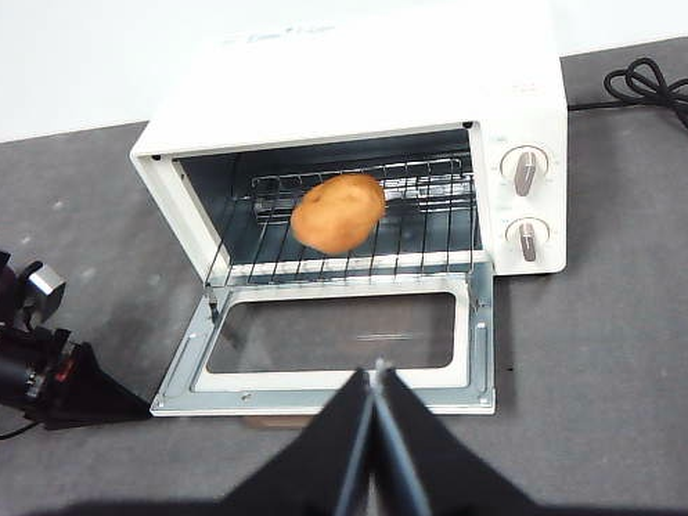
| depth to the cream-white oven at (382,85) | 52.2 centimetres |
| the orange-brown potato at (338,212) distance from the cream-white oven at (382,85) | 11.3 centimetres |
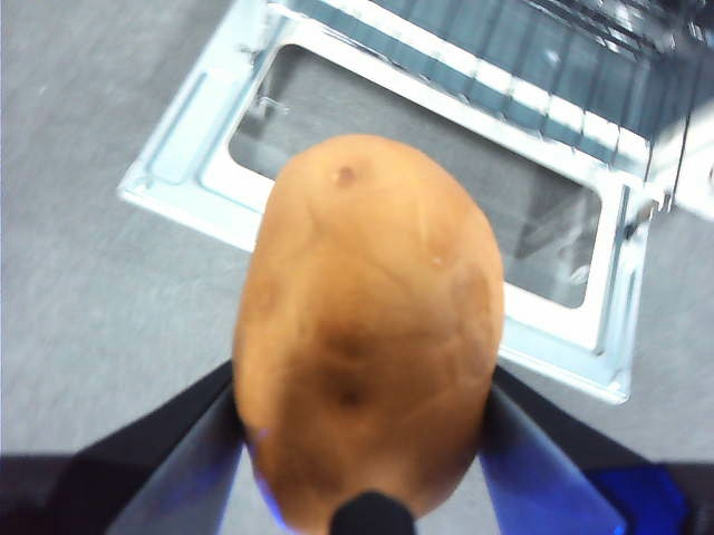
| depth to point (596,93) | 32.5 centimetres |
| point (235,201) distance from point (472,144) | 18.1 centimetres |
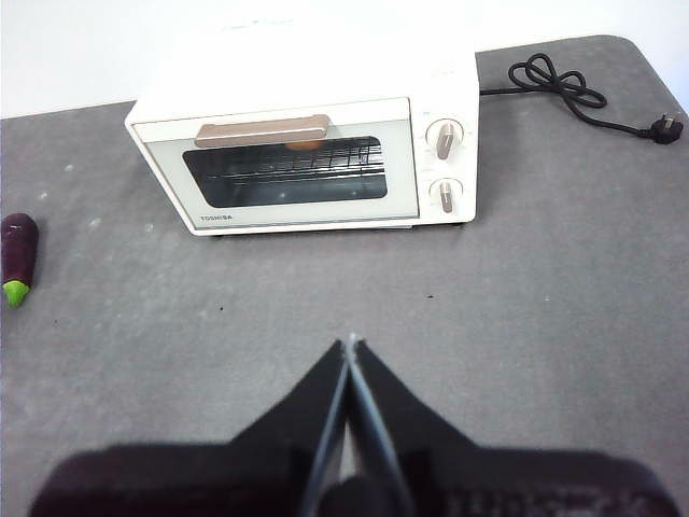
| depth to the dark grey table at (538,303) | 51.7 centimetres |
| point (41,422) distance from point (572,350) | 54.8 centimetres |
